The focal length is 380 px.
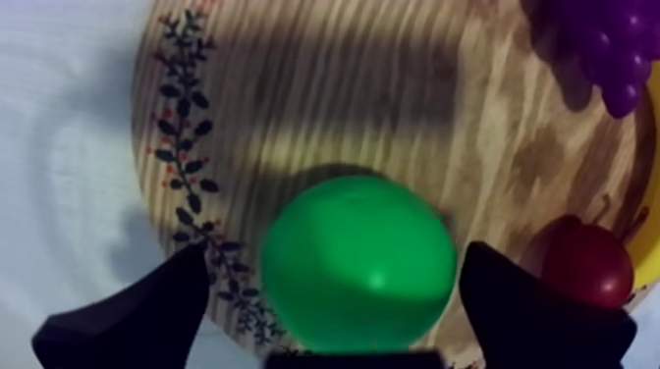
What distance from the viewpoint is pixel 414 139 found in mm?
156

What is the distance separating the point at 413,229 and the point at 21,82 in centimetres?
19.9

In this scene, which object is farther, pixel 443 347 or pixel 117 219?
pixel 443 347

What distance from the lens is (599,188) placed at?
0.548 ft

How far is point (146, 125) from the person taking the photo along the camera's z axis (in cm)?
14.0

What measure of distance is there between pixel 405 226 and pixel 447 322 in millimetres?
106

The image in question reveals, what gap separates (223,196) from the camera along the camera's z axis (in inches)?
6.13

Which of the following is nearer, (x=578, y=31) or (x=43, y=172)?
(x=578, y=31)

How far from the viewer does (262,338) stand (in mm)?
181

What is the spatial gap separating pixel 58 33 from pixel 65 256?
122 mm

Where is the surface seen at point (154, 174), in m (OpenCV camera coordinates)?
(-0.073, -0.006, 0.148)

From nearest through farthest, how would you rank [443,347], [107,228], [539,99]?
1. [539,99]
2. [107,228]
3. [443,347]

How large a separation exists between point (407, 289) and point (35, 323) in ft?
0.832

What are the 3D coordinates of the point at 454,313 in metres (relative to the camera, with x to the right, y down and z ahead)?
(0.068, 0.069, 0.193)

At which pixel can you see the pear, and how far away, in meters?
[359, 261], 0.114 meters

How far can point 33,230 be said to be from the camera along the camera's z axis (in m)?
0.171

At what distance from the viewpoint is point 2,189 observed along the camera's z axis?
0.162 m

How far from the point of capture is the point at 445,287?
4.60 inches
